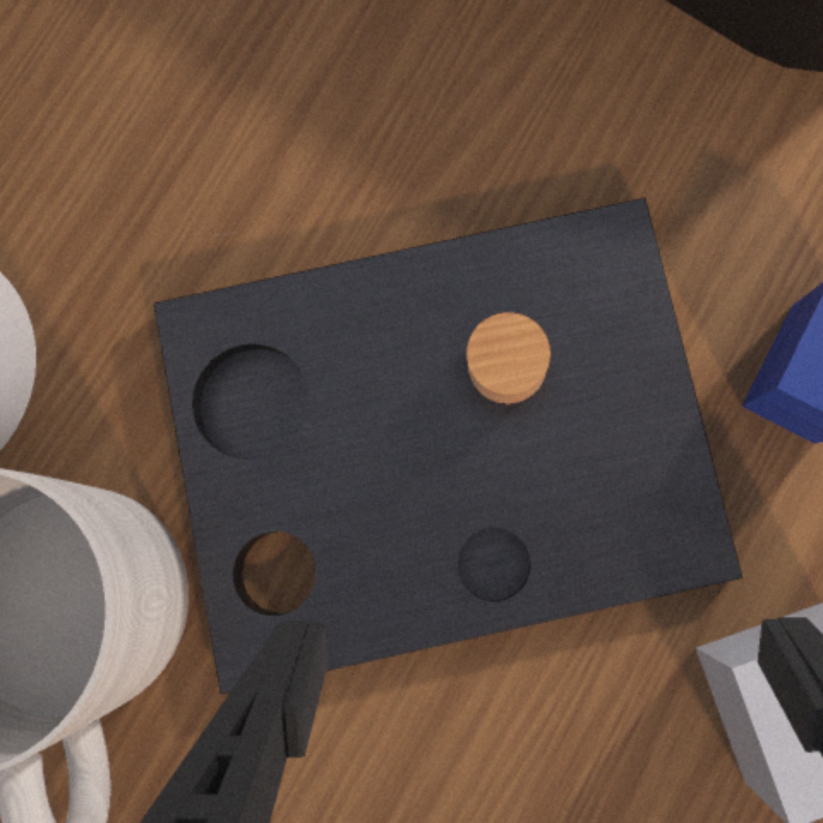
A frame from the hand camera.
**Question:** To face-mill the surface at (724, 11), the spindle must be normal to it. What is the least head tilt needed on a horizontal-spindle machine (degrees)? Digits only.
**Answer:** 0

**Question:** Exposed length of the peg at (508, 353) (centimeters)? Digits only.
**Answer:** 1.7

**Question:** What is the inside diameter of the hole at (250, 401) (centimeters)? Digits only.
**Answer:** 3.4

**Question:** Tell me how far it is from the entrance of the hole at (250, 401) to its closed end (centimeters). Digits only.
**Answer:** 0.8

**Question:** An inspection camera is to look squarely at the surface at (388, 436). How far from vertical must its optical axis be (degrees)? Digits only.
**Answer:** 0

